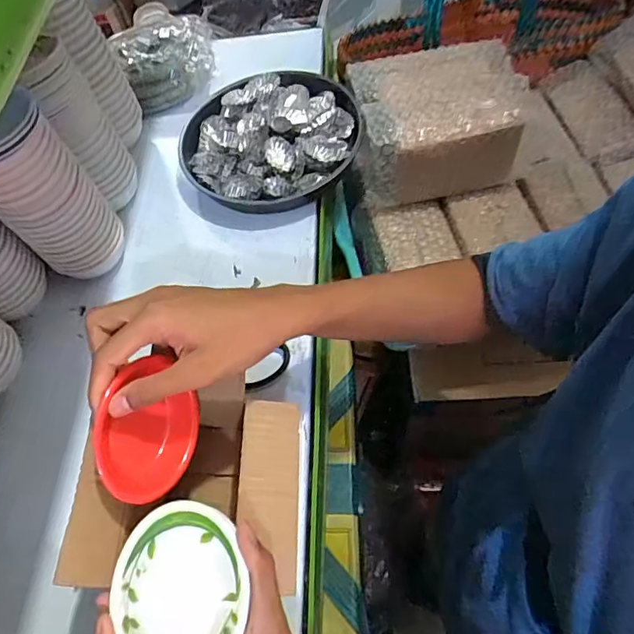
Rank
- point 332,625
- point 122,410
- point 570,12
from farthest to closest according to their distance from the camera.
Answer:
point 570,12 → point 332,625 → point 122,410

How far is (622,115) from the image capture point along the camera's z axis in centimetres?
63.3

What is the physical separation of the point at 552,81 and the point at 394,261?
14.00 inches

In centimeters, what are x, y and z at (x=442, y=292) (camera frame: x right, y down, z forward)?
(10.4, -2.1, 42.9)

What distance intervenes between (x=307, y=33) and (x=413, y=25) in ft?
0.626

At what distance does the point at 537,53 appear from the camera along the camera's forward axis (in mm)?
699

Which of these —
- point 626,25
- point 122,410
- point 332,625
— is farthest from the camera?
point 626,25

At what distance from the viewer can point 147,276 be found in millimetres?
547

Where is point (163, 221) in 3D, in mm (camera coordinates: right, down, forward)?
(-183, -114, 583)

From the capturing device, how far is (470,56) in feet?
1.922

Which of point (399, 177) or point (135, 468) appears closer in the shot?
point (135, 468)

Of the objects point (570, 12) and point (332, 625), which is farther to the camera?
point (570, 12)

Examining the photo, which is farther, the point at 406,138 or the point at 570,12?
the point at 570,12

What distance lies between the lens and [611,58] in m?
0.659

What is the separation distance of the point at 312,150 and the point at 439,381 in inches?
13.50

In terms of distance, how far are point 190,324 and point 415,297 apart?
18.5 cm

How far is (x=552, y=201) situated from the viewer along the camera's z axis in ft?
1.911

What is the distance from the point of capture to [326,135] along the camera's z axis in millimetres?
578

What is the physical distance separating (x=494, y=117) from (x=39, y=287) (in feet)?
1.670

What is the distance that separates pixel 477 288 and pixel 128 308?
289 millimetres

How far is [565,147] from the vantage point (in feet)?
2.067

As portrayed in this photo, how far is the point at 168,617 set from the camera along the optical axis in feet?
0.942

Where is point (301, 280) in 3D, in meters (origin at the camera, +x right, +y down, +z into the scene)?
(-0.017, -0.040, 0.534)
